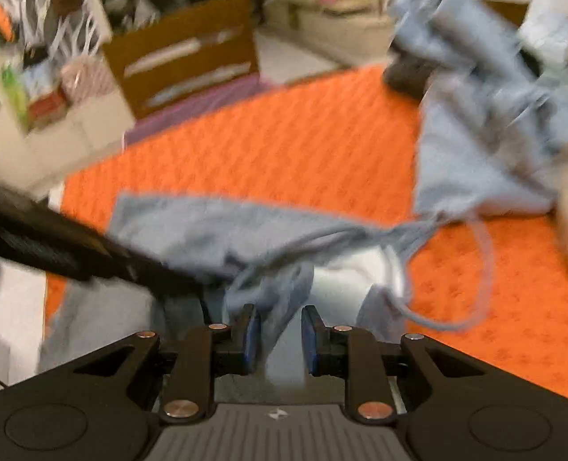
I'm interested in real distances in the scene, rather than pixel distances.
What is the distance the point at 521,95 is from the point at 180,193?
1.142 feet

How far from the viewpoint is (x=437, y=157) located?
27.3cm

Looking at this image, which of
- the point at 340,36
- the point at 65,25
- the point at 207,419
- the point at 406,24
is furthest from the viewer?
the point at 340,36

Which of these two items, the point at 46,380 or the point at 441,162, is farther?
the point at 441,162

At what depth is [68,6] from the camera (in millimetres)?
1412

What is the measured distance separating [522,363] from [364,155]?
0.26m

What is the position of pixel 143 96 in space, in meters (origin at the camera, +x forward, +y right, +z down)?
(0.806, -0.392, -0.376)

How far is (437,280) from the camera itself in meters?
0.24

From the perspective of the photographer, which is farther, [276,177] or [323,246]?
[276,177]

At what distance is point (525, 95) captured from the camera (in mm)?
213

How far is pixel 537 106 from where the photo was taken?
21.5cm

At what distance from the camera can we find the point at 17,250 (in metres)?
0.10

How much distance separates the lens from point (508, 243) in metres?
0.24

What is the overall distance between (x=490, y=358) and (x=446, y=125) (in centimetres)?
21.6

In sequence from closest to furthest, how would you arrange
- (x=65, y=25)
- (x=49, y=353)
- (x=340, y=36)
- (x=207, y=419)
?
(x=207, y=419) → (x=49, y=353) → (x=65, y=25) → (x=340, y=36)

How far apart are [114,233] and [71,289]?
0.08 m

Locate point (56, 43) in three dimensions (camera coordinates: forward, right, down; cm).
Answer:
(152.0, -150.5, -124.8)

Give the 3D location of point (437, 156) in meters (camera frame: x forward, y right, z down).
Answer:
(0.275, 0.142, -0.069)

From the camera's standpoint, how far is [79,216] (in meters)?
0.36

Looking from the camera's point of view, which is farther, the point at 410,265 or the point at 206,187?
the point at 206,187

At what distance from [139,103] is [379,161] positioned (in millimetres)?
748

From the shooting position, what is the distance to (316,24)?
2826 mm

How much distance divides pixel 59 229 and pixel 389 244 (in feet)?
0.74
